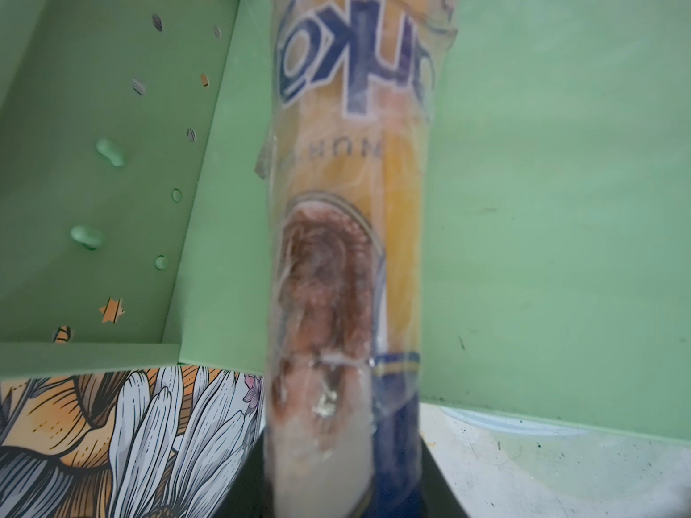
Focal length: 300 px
Next: the surface at (191, 422) or the surface at (522, 358), which is closer to the camera? -> surface at (522, 358)
Estimate how far from the lens the surface at (147, 312) is. (in cm) Just the number. -> 12.6
Is the surface at (31, 143) less than 4.3 centimeters out from the lens? Write 1 for yes and 0 for no. -> 0
How far does the camera sit from the surface at (564, 420)? (in cm) Just the number. -> 9.6
Estimate depth: the surface at (453, 227). (in cm) Just the number. -> 11.6
Distance of the surface at (568, 119) from the lens? (in cm) Just the number. -> 11.7
So how far is the surface at (191, 422) from the surface at (522, 358)? (in cm) Just the number. -> 31.3
